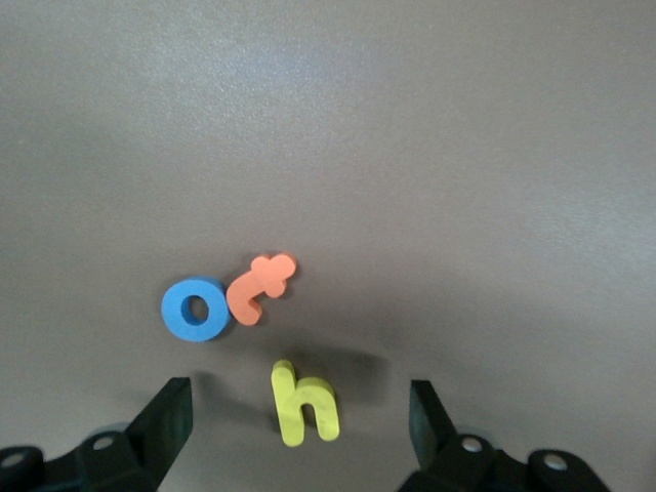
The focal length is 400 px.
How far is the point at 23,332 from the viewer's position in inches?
6.20

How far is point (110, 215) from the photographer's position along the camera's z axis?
0.501ft

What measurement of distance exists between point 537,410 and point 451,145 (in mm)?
117

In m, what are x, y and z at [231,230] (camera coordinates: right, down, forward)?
(-0.039, -0.007, 0.154)

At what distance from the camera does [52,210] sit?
152 mm

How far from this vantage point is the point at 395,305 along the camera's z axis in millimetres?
159

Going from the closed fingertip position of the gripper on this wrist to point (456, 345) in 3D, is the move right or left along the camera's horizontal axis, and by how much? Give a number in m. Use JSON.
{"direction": "right", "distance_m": 0.062}

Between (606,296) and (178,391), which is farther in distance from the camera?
(606,296)

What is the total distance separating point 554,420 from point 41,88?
24.3cm

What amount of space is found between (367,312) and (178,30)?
128 millimetres

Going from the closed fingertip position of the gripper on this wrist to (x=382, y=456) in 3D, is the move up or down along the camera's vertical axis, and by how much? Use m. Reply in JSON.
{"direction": "down", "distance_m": 0.029}

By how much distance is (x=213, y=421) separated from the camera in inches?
6.46

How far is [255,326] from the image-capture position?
0.159 metres

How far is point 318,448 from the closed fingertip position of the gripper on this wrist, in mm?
26

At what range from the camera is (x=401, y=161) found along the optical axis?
0.153 meters

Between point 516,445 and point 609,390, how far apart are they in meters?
0.046

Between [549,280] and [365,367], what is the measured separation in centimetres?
8.3

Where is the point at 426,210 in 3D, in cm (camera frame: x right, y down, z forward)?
(3.8, -1.4, 15.5)

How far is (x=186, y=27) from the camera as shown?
0.475ft

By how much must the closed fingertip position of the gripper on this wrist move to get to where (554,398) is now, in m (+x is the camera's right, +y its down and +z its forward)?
(0.105, 0.004, 0.002)

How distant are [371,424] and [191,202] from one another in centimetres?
11.7

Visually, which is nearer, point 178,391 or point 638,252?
point 178,391

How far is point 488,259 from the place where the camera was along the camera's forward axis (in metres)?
0.158

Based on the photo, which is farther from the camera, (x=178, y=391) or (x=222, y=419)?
(x=222, y=419)

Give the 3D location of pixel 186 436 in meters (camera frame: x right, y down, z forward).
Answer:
(-0.053, 0.069, 0.145)
